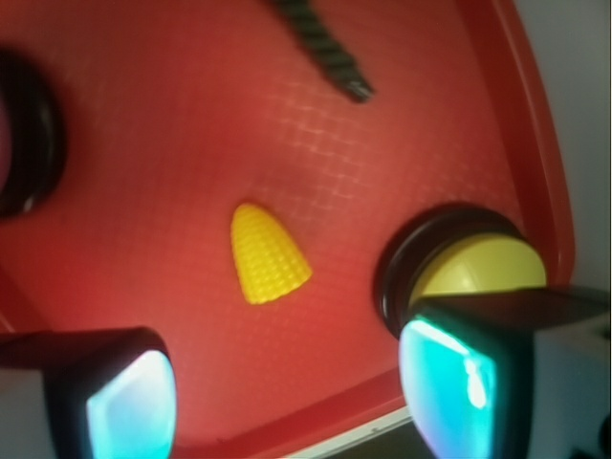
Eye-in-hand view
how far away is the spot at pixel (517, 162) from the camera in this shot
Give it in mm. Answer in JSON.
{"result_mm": 158}
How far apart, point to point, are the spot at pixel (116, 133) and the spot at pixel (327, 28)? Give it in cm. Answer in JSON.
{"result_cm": 10.3}
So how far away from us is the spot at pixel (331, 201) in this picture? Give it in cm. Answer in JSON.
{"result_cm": 15.6}
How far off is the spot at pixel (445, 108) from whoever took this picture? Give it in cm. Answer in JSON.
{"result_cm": 14.9}
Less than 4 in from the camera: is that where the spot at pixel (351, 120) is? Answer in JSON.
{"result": false}
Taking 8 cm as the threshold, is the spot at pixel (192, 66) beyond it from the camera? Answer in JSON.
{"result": true}
